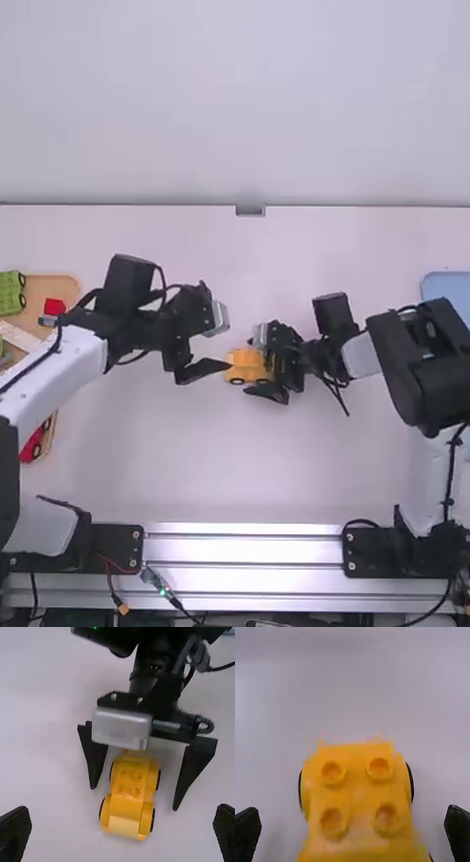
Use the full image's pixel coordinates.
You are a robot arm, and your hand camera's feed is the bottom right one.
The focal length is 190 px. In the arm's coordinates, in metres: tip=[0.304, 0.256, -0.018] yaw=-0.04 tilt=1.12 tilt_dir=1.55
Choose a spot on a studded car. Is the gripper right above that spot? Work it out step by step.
Studded car: pixel (357, 798)
Going straight down, the gripper lands at: (351, 817)
Gap right in the picture ≈ 0.003 m
Gap up in the picture ≈ -0.003 m
Picture right, in the arm's axes = (cos(yaw), sin(yaw)) = (cos(-0.04), sin(-0.04)) = (0.999, -0.040)
Picture up, in the arm's axes = (-sin(yaw), cos(yaw)) = (0.040, 0.999)
Move = gap right × picture right + gap up × picture up = 0.003 × (0.999, -0.040) + (-0.003) × (0.040, 0.999) = (0.003, -0.003) m
New position = tip + move = (0.304, 0.256) + (0.003, -0.003) = (0.307, 0.253) m
Length of the move = √(0.003² + (-0.003)²) = 0.004 m
Lined up (within 0.02 m)? 0.004 < 0.02, so yes
